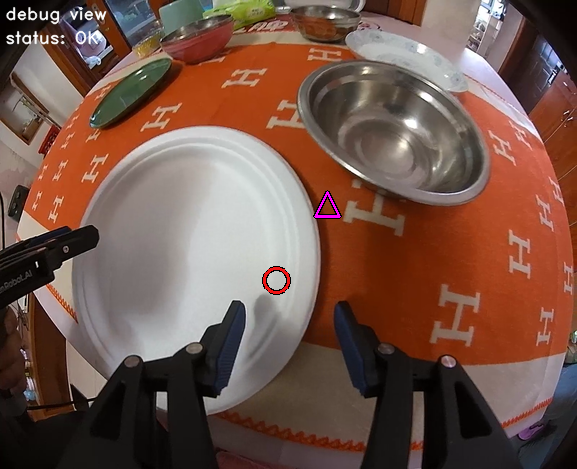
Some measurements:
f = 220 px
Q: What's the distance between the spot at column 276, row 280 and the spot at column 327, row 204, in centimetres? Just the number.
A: 6.6
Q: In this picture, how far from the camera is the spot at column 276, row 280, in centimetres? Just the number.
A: 13.1
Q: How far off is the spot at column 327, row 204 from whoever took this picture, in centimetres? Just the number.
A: 15.4
